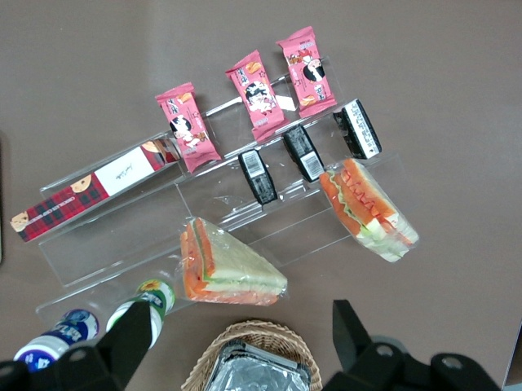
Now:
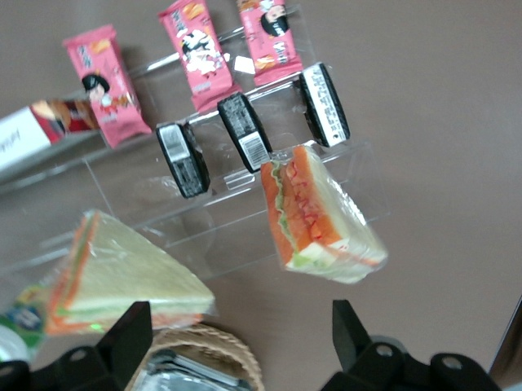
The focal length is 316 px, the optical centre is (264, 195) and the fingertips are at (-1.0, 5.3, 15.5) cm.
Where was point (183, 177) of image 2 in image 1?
[260, 188]
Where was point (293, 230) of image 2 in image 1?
[357, 213]
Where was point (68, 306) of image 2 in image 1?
[211, 274]
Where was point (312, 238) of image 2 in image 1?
[373, 216]
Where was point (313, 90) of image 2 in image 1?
[353, 119]
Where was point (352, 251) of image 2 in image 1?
[398, 226]
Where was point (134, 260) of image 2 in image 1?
[234, 249]
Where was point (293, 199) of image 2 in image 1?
[351, 194]
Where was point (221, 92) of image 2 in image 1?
[275, 125]
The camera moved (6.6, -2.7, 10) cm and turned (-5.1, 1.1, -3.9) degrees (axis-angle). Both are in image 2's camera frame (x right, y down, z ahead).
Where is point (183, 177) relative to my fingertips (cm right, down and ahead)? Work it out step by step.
In image 1: (260, 188)
Lens distortion: small
Without the rotation = (260, 188) rotated by (5.1, -1.1, 3.9) degrees = (255, 159)
Parallax in x = 255 - 183 = 72 px
Pixels from centre = 255 - 264 = -9 px
Depth = (focal length * move right - pixels from centre * move ahead) / parallax = (316 * 6.6 - (-9) * 10) / 72 = (2085.6 - (-90)) / 72 = 2175.6 / 72 = 30.2 cm
Right of the camera = (x - centre x) * depth / focal length = (183 - 264) * 30.2 / 316 = -7.7 cm
Down from the camera = (y - centre y) * depth / focal length = (177 - 195) * 30.2 / 316 = -1.7 cm
From the fingertips = (right, down, depth) - fingertips = (-7.7, -1.7, 30.2) - (-1.0, 5.3, 15.5) = (-6.7, -7.0, 14.7) cm
Is that point where the fingertips would close? no
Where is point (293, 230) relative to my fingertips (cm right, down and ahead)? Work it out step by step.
In image 1: (357, 213)
Lens distortion: small
Without the rotation = (357, 213) rotated by (5.1, -1.1, 3.9) degrees = (350, 191)
Parallax in x = 350 - 293 = 57 px
Pixels from centre = 350 - 264 = 86 px
Depth = (focal length * move right - pixels from centre * move ahead) / parallax = (316 * 6.6 - 86 * 10) / 57 = (2085.6 - 860) / 57 = 1225.6 / 57 = 21.5 cm
Right of the camera = (x - centre x) * depth / focal length = (293 - 264) * 21.5 / 316 = 2.0 cm
Down from the camera = (y - centre y) * depth / focal length = (230 - 195) * 21.5 / 316 = 2.4 cm
From the fingertips = (right, down, depth) - fingertips = (2.0, 2.4, 21.5) - (-1.0, 5.3, 15.5) = (3.0, -2.9, 6.0) cm
Is that point where the fingertips would close? no
